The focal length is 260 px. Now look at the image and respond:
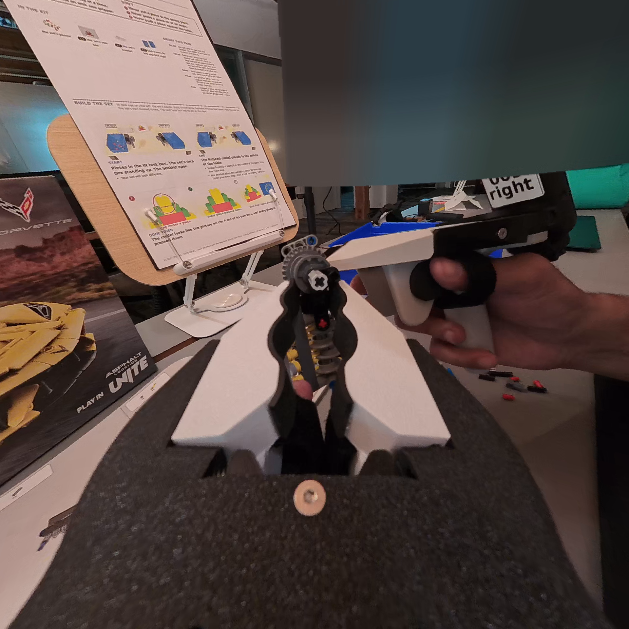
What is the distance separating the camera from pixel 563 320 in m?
0.18

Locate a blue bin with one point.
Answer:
(374, 231)

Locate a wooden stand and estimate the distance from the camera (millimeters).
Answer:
[84,177], 339 millimeters

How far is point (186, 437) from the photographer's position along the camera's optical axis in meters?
0.06

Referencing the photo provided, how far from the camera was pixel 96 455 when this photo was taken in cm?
27.5

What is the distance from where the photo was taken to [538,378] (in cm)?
30.5

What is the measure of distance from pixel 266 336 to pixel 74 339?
1.080ft

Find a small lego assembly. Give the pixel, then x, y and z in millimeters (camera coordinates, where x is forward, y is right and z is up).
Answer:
(303,263), at (131, -6, 25)

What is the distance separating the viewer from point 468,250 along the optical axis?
150 millimetres

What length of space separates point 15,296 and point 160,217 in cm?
19.5

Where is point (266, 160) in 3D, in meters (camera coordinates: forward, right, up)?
(0.525, -0.095, 0.307)

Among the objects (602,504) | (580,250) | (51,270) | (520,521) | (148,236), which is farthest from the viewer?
(580,250)

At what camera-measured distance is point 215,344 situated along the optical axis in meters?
0.09

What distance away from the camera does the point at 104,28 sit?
0.38m

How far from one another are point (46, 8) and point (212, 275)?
236.0 centimetres

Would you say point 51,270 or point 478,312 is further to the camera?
point 51,270

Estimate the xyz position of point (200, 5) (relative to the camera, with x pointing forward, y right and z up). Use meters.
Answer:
(3.211, -1.385, 3.758)

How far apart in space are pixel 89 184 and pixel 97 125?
0.09 metres

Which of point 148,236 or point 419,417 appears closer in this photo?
point 419,417

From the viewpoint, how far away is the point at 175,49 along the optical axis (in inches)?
17.35
